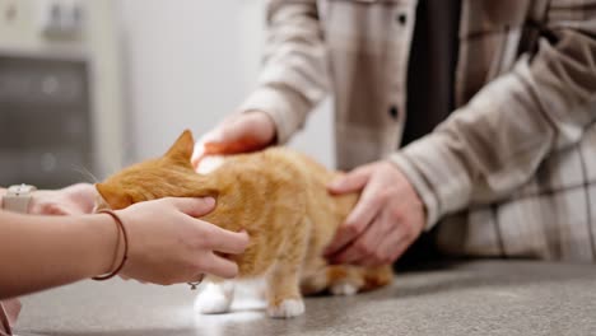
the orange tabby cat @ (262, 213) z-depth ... 116.1 centimetres
